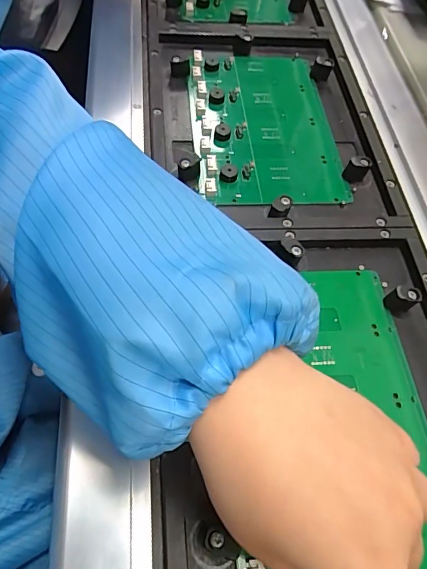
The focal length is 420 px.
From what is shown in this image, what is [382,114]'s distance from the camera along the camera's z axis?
15.28 inches

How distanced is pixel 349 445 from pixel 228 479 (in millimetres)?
44

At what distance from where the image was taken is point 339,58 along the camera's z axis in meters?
0.418

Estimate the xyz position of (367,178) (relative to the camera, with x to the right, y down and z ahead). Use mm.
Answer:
(123, -84, 345)

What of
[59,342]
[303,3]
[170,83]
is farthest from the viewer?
[303,3]

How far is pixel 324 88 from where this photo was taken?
1.338ft

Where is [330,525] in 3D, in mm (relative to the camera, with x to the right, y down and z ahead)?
(37, 76, 131)

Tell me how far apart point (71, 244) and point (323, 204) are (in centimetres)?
23.0

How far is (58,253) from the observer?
0.147m

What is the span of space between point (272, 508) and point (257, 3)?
19.71 inches

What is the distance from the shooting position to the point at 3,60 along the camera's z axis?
0.636ft

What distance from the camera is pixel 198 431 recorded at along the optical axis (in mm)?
137

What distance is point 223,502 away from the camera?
142 millimetres

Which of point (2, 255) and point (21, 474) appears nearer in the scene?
point (2, 255)

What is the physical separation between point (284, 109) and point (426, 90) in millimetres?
148

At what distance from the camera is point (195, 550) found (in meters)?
0.198

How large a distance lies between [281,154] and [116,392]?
278 mm

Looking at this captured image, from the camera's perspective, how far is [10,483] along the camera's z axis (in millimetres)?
336

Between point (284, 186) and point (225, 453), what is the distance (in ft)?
0.801

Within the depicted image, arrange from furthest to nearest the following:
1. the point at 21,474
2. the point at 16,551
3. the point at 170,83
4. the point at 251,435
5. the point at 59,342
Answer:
the point at 170,83 → the point at 21,474 → the point at 16,551 → the point at 59,342 → the point at 251,435

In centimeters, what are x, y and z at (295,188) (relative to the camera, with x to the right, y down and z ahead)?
(6.3, -7.4, 33.1)

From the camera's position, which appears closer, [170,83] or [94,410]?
[94,410]

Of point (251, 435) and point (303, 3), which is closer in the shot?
point (251, 435)
